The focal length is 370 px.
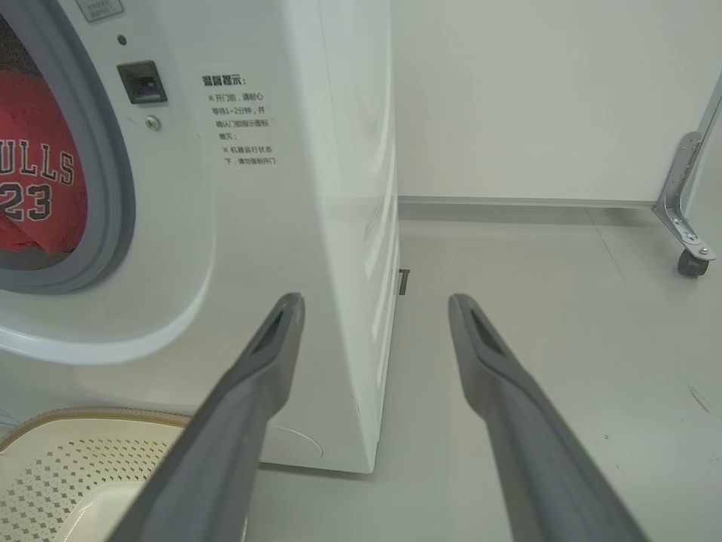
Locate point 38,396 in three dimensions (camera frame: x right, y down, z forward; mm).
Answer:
(-401, 155, 431)

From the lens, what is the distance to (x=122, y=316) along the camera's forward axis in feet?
1.120

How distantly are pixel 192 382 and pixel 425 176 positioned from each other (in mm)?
680

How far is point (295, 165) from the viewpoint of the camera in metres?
0.211

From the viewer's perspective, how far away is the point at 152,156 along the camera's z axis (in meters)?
0.239

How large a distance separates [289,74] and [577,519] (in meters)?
0.201

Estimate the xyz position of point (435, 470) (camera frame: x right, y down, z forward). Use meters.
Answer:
(0.098, 0.264, 0.464)

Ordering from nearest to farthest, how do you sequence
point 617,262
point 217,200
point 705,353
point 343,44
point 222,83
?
point 222,83 < point 217,200 < point 343,44 < point 705,353 < point 617,262

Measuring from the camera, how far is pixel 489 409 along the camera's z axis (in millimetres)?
81

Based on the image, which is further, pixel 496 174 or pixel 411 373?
pixel 496 174

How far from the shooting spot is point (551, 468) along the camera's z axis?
0.061m

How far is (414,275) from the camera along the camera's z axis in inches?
31.77

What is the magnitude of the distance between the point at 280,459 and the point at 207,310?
0.864 ft

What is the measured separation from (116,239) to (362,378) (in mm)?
245

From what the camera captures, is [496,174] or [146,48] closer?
[146,48]

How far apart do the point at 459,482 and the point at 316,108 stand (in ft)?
1.508

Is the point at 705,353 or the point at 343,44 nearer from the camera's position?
the point at 343,44

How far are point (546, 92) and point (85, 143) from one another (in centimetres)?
76.9

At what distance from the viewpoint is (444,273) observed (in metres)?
0.802

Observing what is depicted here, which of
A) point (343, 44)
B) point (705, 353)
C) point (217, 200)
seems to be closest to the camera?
point (217, 200)

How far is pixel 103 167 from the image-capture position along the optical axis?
244mm

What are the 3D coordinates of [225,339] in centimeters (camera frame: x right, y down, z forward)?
(-11.8, 5.9, 31.2)

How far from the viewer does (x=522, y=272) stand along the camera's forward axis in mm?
784
